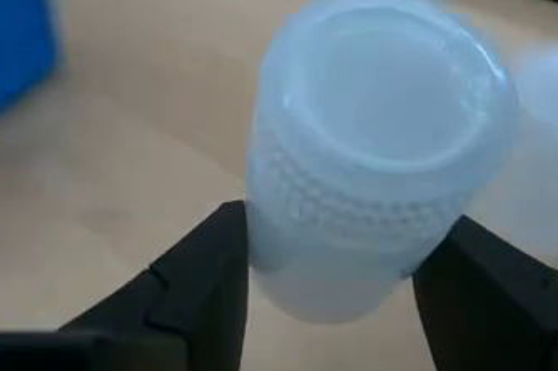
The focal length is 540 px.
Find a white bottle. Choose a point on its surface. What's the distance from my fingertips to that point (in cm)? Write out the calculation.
Where the fingertips would meet: at (327, 220), depth ≈ 10.9 cm
White bottle: at (381, 136), depth ≈ 6.9 cm
Forward = object depth - fingertip depth = 6.9 - 10.9 = -4.0 cm
Right of the fingertips ≈ 0.3 cm
Down from the fingertips ≈ -1.8 cm
Straight-line distance = √(forward² + right² + down²) = √((-4.0)² + 0.3² + (-1.8)²) = 4.4 cm
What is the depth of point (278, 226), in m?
0.083
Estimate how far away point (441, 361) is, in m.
0.087
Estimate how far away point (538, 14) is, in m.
0.250
